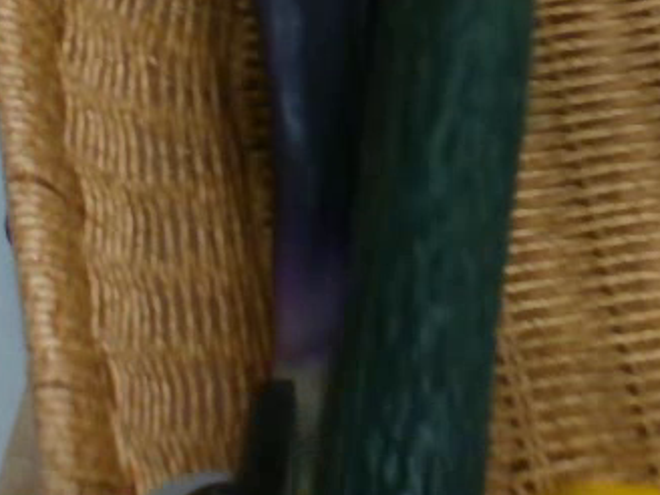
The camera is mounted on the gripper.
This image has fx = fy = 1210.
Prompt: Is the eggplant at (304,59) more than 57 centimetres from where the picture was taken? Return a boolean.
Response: false

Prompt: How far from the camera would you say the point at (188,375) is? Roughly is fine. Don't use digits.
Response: thirty centimetres

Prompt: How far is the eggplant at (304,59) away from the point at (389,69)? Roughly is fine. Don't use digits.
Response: three centimetres

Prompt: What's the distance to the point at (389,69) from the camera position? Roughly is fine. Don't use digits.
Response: twenty-eight centimetres

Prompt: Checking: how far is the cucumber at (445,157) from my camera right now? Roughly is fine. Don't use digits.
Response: twenty-six centimetres

